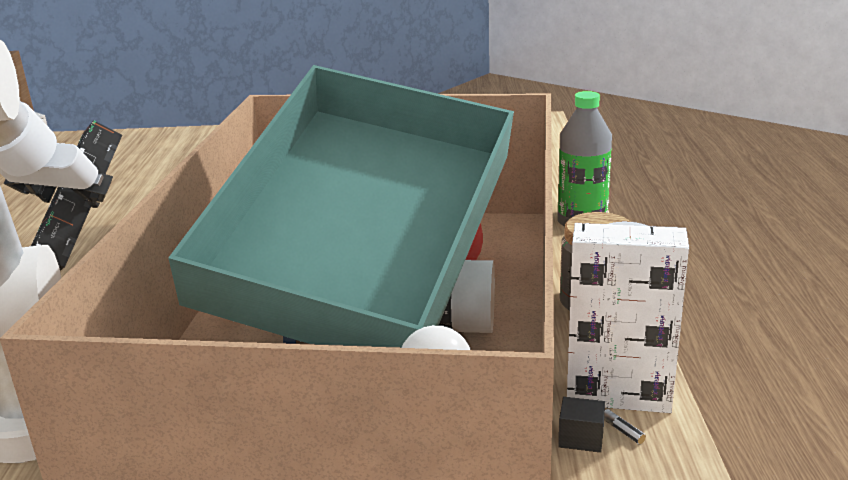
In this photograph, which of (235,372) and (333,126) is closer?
(235,372)

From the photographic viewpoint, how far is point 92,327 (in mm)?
752

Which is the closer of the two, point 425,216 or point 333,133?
point 425,216

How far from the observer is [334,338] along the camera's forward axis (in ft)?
2.478

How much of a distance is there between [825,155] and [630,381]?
320.2 centimetres

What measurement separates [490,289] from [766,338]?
1.771 metres

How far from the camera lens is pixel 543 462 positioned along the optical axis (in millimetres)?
619

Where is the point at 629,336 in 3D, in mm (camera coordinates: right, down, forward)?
(181, 85, 762)

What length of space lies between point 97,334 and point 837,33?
3662 millimetres

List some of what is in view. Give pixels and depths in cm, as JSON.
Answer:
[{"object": "box", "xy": [626, 314], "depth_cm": 75.3}, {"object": "block", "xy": [581, 424], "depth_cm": 73.7}]

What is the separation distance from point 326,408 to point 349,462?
0.165ft

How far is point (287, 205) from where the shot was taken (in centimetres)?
89.3

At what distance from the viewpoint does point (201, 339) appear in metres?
0.932

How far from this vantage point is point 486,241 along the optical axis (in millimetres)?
1113

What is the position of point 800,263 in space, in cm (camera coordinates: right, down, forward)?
(120.3, 7.5, 277.0)

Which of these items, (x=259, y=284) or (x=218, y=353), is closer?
(x=218, y=353)

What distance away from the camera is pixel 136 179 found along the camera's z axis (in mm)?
1368

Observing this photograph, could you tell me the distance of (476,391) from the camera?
1.966 ft
